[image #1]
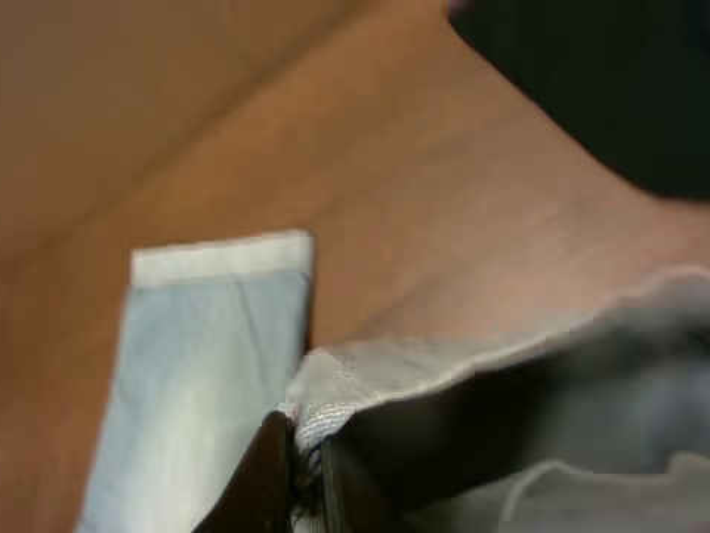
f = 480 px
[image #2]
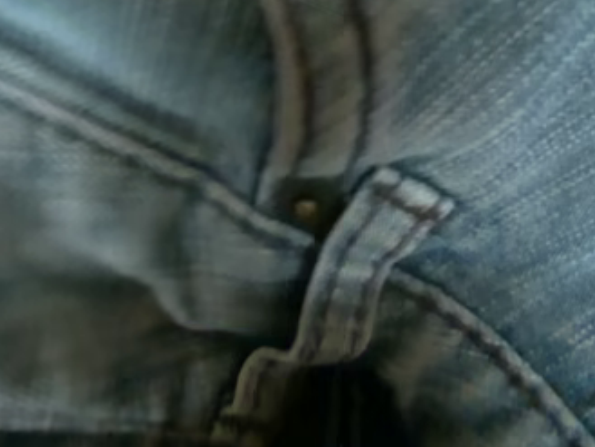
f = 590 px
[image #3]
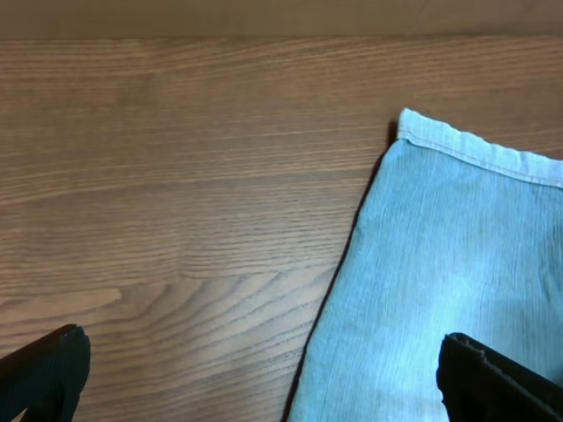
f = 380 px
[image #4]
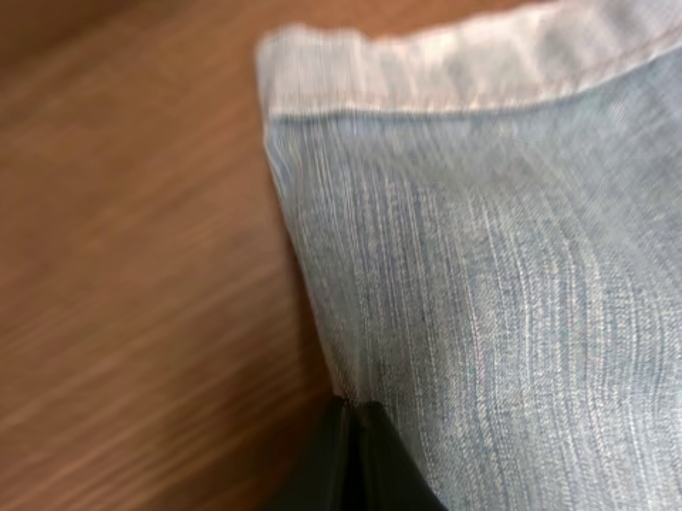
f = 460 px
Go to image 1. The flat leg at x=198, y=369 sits 16.4 in from the camera.
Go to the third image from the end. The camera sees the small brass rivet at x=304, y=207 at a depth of 3.9 in.
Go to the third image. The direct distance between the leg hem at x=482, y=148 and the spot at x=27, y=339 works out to 17.7 in.
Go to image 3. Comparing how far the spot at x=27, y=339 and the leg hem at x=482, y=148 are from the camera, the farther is the leg hem at x=482, y=148.
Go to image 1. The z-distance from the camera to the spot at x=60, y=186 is 18.9 in.
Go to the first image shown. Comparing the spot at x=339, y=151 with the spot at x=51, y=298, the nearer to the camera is the spot at x=339, y=151.
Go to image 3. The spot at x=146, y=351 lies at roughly 11.5 in from the camera.
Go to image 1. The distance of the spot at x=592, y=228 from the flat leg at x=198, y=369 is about 12.8 in.
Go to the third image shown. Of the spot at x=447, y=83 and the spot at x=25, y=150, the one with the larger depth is the spot at x=447, y=83.
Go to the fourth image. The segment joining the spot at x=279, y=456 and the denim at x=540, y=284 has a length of 3.9 in.
